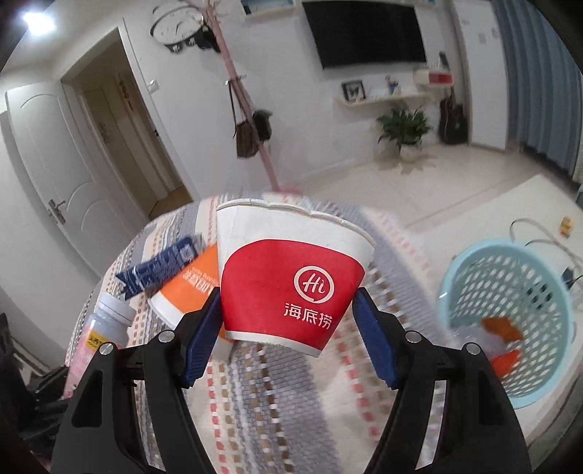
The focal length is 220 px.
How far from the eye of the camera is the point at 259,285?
0.096 m

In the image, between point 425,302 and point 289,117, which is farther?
point 289,117

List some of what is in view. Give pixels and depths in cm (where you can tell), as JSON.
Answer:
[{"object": "plant", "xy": [405, 128], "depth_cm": 146.0}, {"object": "orange cup", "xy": [190, 292], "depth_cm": 18.0}, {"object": "door", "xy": [47, 175]}, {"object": "coat stand", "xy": [242, 97], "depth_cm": 117.5}, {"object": "basket", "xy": [510, 292]}, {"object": "striped cloth", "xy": [262, 401], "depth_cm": 14.6}]

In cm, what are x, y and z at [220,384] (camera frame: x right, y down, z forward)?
(-6.4, 13.3, 16.3)

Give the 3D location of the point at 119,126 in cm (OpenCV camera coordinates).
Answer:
(-223.6, -142.4, 199.4)

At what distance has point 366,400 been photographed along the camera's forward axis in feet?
0.410

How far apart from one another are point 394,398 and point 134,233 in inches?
90.25

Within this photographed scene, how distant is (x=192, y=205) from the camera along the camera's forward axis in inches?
16.33

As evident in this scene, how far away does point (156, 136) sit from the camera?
2.381 metres

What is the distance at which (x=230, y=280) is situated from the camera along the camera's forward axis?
101 mm

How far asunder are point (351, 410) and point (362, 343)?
0.056 meters

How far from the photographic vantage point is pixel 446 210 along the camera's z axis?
1191 millimetres

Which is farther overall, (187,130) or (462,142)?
(462,142)

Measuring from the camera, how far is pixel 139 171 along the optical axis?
2.436 meters

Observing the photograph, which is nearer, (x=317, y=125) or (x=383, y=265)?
(x=383, y=265)

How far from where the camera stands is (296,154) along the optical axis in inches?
67.84

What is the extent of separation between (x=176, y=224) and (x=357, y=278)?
37.0 cm

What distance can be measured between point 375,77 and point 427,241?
5.165ft
